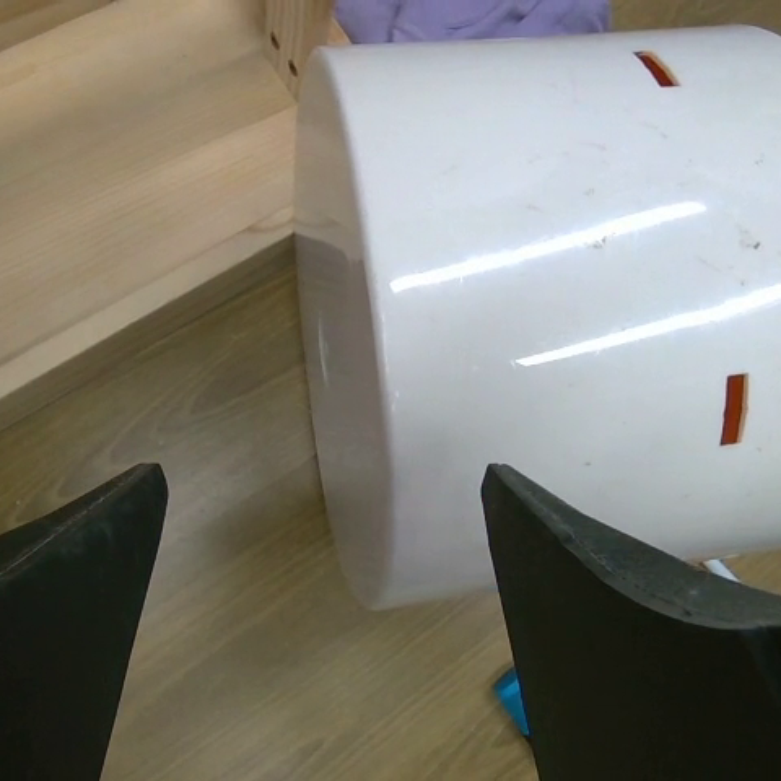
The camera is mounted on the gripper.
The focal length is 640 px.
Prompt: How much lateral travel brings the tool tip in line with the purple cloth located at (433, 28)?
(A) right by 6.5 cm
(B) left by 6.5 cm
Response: (A)

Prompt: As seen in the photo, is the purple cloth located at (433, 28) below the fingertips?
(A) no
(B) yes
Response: (A)

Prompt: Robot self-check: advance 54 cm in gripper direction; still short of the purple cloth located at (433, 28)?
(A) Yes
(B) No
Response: (B)

